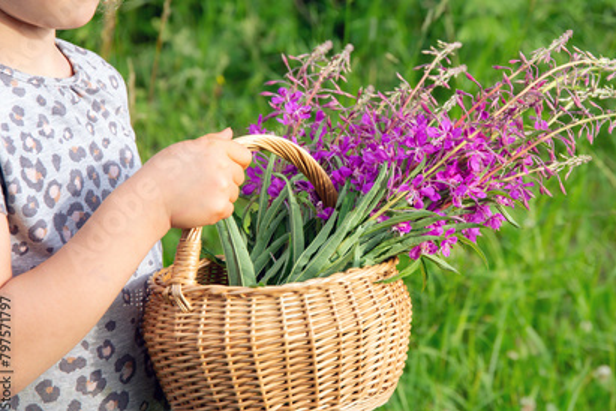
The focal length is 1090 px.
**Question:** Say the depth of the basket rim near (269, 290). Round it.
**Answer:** It's 85 cm away.

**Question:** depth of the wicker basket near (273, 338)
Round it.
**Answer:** The wicker basket near (273, 338) sits about 84 cm away.

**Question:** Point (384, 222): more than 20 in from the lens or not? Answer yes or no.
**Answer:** yes

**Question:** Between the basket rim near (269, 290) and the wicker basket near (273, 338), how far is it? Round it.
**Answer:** Best guess: 4 cm.

